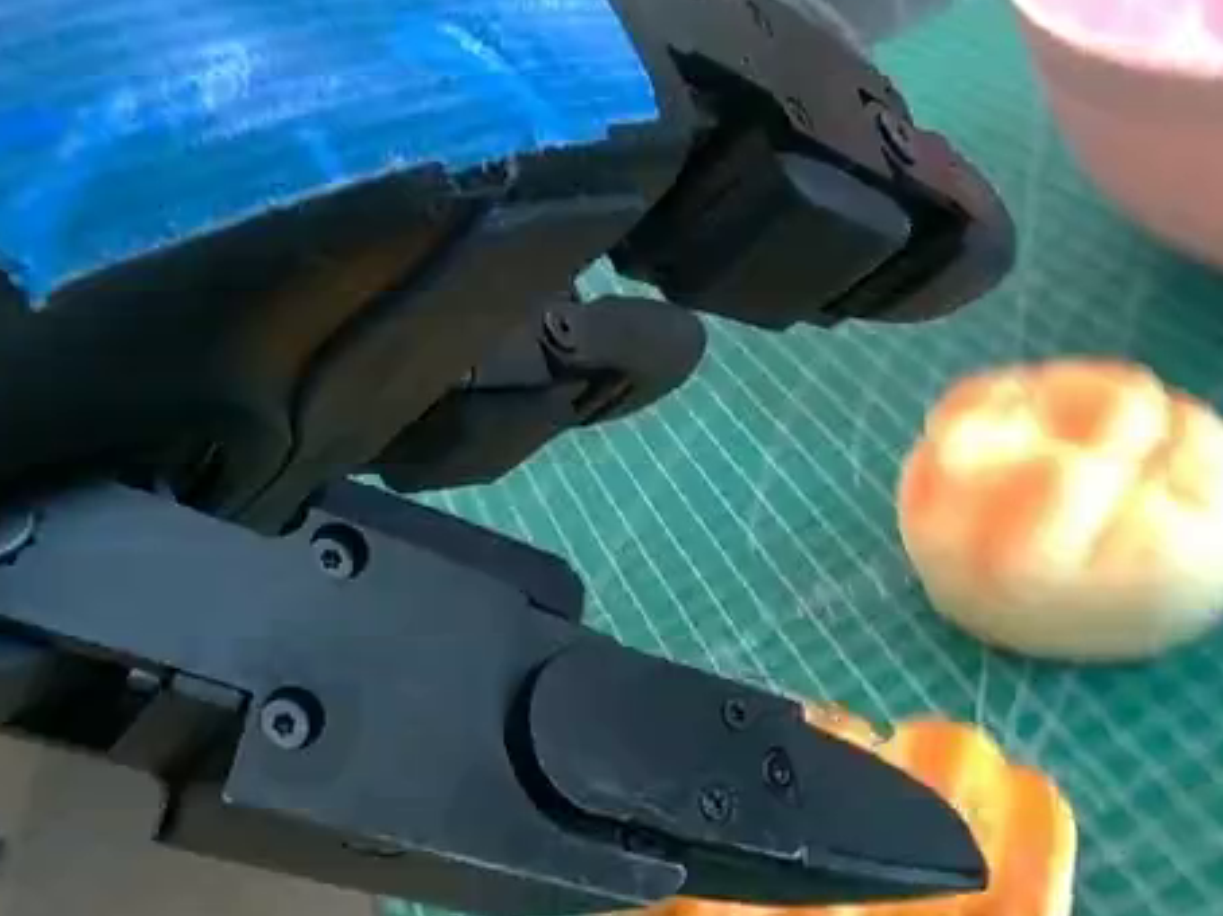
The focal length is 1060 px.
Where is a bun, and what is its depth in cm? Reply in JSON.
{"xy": [1081, 502], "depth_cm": 23.8}
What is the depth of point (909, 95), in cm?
44.5
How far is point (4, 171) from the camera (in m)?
0.053
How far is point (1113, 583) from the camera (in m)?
0.236
